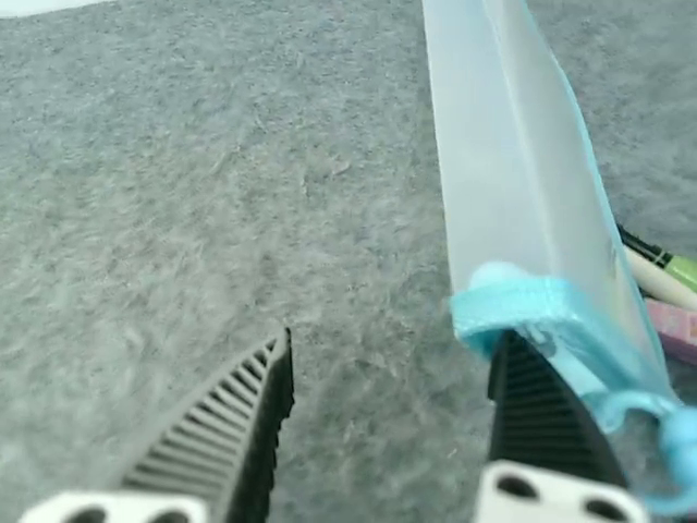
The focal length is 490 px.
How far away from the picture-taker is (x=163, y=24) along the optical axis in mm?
331

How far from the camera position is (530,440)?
0.289 ft

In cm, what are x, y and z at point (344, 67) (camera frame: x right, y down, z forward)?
(-0.1, -11.8, 29.5)

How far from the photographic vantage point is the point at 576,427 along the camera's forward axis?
0.089 metres

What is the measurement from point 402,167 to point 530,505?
0.632ft

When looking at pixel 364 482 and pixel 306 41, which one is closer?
pixel 364 482

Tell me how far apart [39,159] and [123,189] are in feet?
0.185

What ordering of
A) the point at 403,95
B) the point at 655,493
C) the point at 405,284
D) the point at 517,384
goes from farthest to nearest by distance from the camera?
the point at 403,95, the point at 405,284, the point at 655,493, the point at 517,384

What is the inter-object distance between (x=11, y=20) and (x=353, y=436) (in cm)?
36.5

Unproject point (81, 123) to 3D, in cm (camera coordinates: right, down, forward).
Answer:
(-15.0, -8.0, 28.0)

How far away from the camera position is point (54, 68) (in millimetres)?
307

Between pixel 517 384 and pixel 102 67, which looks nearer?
pixel 517 384

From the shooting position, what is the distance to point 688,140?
245 millimetres

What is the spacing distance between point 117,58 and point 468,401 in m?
0.292

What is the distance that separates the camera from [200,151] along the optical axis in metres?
0.262

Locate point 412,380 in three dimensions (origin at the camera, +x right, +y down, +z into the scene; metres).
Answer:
(0.026, 0.046, 0.193)

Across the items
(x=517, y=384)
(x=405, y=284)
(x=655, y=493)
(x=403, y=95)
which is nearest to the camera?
(x=517, y=384)

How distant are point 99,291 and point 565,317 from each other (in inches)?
7.65

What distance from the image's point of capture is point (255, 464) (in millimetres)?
92

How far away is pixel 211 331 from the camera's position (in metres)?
0.208

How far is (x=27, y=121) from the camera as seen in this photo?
11.13 inches

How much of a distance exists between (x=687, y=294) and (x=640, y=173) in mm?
72

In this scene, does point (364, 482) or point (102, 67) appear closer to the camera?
point (364, 482)
